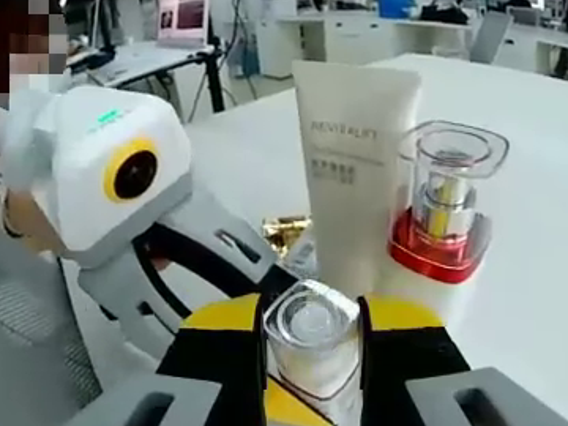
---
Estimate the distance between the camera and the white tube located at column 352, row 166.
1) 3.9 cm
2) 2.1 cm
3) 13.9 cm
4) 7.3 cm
3) 13.9 cm
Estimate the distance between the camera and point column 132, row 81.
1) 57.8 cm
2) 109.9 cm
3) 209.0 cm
1) 57.8 cm
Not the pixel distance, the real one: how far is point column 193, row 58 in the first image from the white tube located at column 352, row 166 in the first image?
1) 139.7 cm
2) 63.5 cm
2) 63.5 cm
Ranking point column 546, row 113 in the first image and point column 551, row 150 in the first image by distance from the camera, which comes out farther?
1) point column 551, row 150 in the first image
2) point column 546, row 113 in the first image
2) point column 546, row 113 in the first image
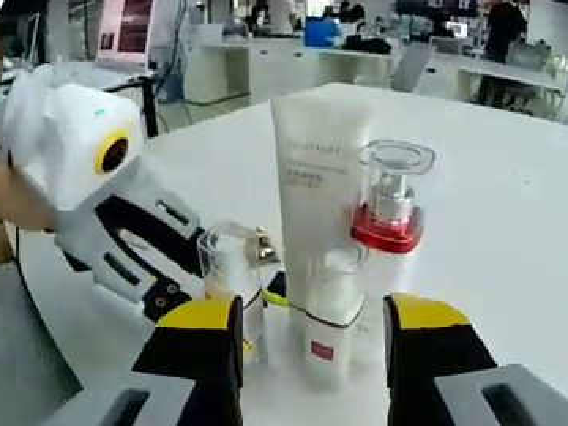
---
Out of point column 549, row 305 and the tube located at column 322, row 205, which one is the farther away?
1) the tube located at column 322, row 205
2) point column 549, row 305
2) point column 549, row 305
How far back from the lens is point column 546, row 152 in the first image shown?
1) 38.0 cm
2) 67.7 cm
1) 38.0 cm
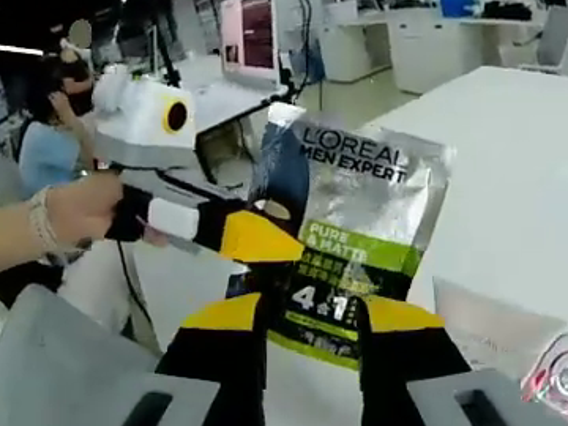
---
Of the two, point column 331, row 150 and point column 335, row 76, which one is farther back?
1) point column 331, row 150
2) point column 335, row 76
2) point column 335, row 76
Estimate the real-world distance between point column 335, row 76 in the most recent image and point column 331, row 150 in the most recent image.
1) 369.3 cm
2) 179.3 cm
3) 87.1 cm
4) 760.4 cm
1) 369.3 cm
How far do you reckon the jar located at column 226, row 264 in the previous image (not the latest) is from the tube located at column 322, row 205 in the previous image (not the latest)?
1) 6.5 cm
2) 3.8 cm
1) 6.5 cm
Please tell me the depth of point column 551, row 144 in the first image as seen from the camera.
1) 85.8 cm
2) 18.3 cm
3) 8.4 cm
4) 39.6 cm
4) 39.6 cm
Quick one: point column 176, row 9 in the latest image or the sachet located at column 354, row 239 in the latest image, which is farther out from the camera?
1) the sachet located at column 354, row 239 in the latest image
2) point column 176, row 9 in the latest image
2) point column 176, row 9 in the latest image
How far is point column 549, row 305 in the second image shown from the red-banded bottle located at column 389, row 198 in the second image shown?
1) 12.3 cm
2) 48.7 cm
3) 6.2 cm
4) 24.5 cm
4) 24.5 cm
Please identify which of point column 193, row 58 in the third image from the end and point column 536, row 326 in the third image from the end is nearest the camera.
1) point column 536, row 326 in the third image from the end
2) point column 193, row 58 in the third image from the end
1) point column 536, row 326 in the third image from the end
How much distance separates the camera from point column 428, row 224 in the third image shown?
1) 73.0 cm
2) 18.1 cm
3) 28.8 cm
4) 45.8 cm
2) 18.1 cm
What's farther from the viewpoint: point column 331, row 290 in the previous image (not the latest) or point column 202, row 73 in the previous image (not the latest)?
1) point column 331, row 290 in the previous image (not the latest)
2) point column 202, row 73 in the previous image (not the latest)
2) point column 202, row 73 in the previous image (not the latest)
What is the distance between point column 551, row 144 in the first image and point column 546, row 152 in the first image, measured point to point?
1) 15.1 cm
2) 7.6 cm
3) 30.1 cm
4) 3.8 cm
4) 3.8 cm
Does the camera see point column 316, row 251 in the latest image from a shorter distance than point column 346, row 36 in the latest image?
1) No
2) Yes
2) Yes
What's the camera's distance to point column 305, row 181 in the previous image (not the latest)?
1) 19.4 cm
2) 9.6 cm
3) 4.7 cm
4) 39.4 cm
1) 19.4 cm
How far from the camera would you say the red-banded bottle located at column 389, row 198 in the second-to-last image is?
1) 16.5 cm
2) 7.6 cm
1) 16.5 cm
